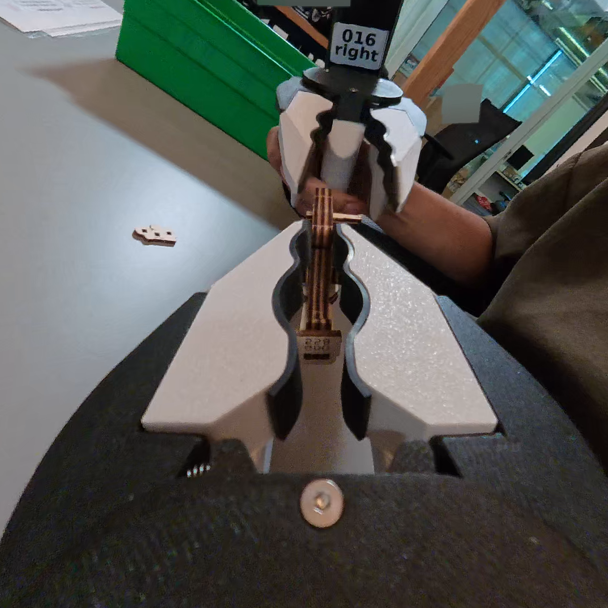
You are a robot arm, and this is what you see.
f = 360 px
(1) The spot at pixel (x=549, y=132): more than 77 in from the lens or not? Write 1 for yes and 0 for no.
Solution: 1
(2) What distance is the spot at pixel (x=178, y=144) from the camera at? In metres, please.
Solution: Maybe 0.341 m.
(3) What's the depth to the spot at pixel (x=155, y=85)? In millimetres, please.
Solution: The camera is 391 mm from the spot at pixel (x=155, y=85).
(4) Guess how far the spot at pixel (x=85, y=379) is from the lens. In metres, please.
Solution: 0.172 m or so.
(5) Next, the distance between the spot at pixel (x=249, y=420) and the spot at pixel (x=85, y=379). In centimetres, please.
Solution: Roughly 13.4 cm in a straight line.
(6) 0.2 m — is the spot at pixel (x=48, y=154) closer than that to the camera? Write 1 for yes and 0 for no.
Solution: 0
